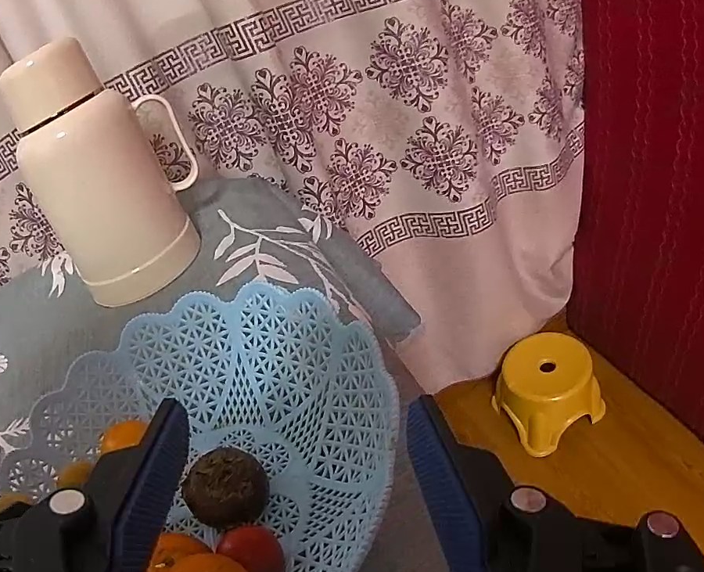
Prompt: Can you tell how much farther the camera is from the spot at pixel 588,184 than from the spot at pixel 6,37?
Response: Approximately 48.6 cm

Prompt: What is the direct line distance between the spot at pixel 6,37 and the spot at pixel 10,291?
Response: Approximately 34.4 cm

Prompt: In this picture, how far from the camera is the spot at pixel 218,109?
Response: Approximately 63.1 cm

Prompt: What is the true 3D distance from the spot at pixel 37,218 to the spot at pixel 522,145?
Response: Approximately 80.4 cm

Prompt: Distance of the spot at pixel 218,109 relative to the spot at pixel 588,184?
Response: Approximately 75.8 cm

